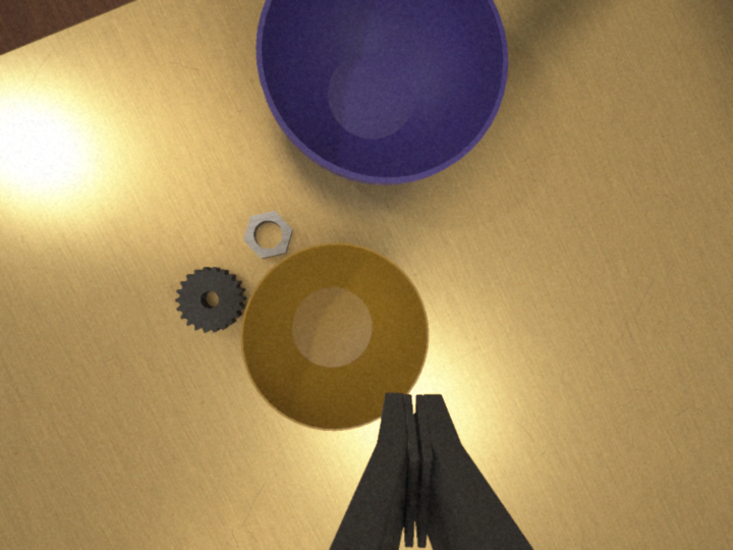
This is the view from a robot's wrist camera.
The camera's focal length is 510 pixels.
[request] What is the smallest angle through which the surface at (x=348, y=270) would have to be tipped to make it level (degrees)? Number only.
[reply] 53
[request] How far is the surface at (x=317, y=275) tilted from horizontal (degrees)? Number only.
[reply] 49
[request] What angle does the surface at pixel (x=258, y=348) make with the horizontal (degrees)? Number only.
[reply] 67
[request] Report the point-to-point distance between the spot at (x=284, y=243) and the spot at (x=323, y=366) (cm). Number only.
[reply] 7.9
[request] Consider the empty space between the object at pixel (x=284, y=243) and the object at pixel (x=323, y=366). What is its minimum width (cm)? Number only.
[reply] 1.6
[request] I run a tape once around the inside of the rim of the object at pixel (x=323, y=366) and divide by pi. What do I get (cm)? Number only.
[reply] 9.7
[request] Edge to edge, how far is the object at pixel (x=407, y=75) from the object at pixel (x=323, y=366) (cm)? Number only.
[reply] 3.3
